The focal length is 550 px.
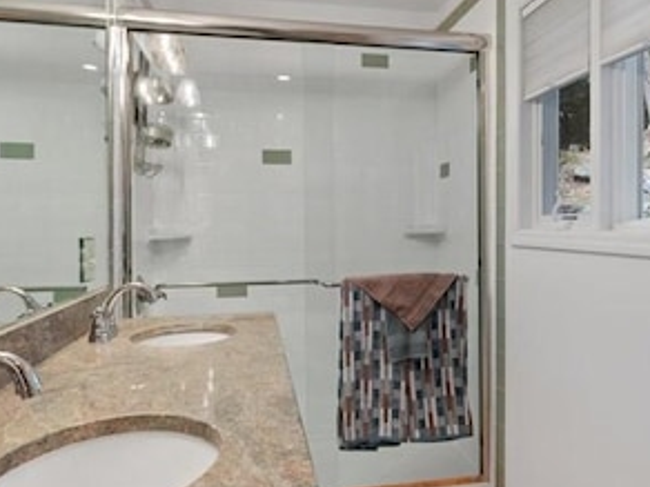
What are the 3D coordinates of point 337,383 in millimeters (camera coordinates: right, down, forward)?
(84, 634, 2560)

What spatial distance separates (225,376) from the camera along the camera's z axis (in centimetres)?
119

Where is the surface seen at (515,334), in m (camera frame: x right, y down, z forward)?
(0.75, 0.35, 2.07)

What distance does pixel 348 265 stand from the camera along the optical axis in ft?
8.73

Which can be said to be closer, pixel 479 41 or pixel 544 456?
pixel 544 456

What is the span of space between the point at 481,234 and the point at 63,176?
5.16ft

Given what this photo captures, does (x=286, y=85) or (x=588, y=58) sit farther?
(x=286, y=85)

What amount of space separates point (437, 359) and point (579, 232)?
0.94 meters

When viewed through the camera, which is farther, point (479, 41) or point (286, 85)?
point (286, 85)

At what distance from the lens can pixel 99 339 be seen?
5.37ft

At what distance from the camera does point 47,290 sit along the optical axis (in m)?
1.46

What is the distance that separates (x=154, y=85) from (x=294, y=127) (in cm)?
67

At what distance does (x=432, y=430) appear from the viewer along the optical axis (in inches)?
92.0

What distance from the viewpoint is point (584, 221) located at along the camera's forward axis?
1.73 m

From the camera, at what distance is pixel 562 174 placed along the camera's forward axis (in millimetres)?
1946

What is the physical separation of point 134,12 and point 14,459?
5.26 ft

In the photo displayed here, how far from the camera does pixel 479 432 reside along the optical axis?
2368 millimetres

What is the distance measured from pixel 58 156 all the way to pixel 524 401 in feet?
5.65

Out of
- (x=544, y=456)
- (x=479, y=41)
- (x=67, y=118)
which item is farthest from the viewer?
(x=479, y=41)

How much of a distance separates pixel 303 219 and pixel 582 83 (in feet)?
4.81

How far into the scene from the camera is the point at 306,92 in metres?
2.78

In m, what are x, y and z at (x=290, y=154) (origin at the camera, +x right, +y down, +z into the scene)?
(-0.14, -0.46, 2.84)

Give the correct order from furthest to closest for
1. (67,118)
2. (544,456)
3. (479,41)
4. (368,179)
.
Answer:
(368,179), (479,41), (544,456), (67,118)
